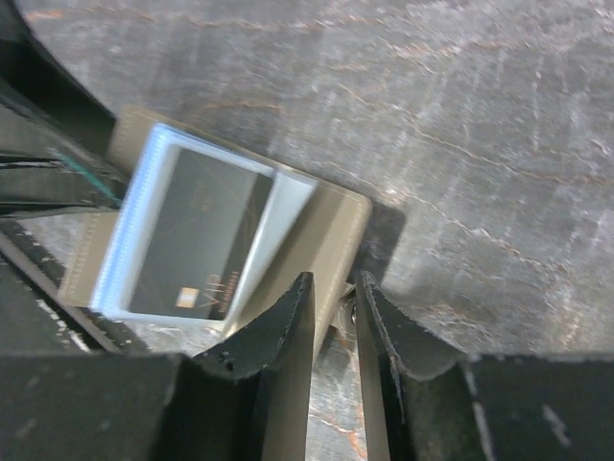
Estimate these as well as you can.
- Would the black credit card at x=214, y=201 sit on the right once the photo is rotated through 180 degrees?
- yes
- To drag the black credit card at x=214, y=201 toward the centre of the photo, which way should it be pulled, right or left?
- right
